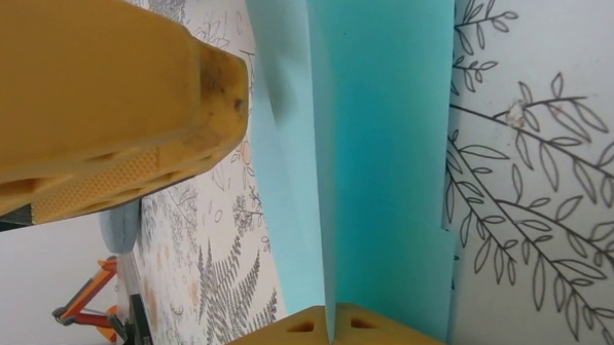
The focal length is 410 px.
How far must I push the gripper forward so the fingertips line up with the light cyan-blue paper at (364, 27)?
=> 31 mm.
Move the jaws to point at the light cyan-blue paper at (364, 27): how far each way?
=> 7 mm to the right and 62 mm up.
